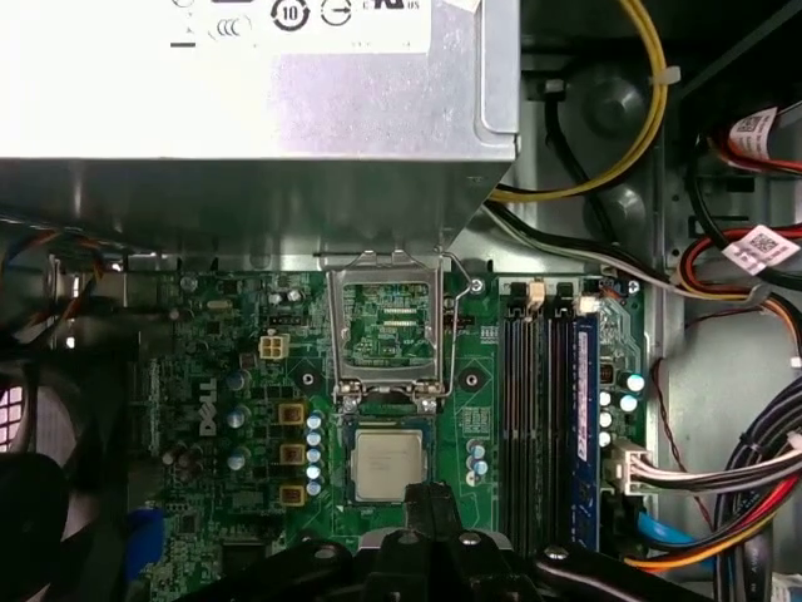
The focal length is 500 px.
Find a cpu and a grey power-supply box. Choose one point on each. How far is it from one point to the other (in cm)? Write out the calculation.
Cpu: pixel (390, 460), depth ≈ 22.2 cm
Grey power-supply box: pixel (249, 112), depth ≈ 8.8 cm
Gap in the image plane ≈ 10.6 cm
Depth gap = 22.2 − 8.8 = 13.4 cm
Distance = √(gap in the image plane² + depth gap²) = √(10.6² + 13.4²) = 17.1 cm
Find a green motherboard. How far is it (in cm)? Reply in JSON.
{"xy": [214, 365], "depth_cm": 22.8}
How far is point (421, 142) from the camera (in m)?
0.088
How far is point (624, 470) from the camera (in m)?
0.206
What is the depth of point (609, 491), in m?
0.219
